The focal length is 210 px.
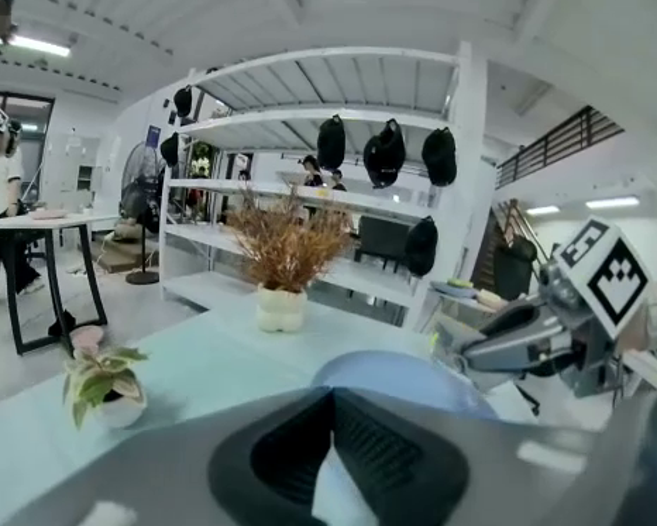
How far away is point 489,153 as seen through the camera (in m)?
4.884

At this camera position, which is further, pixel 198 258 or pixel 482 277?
pixel 482 277

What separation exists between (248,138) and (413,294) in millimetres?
1655

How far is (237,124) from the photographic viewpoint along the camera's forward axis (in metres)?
1.220

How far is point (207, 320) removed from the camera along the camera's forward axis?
0.356m

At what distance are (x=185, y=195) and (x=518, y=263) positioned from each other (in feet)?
21.023

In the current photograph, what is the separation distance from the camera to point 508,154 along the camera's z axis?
4.599m

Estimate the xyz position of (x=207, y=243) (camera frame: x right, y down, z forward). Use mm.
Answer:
(-838, -148, 1365)

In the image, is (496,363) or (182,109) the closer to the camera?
(496,363)

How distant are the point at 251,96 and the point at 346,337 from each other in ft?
6.914

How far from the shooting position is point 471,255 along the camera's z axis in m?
3.026

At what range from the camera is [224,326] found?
352 mm

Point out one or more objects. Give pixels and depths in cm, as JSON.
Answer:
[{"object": "plate", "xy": [392, 380], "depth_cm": 28.5}]

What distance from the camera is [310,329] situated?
0.416m

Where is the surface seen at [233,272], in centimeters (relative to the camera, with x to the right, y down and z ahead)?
(-99.8, 9.4, 211.2)

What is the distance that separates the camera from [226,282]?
1897 mm

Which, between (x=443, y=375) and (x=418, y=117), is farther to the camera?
(x=418, y=117)

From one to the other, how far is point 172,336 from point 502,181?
728.6 cm
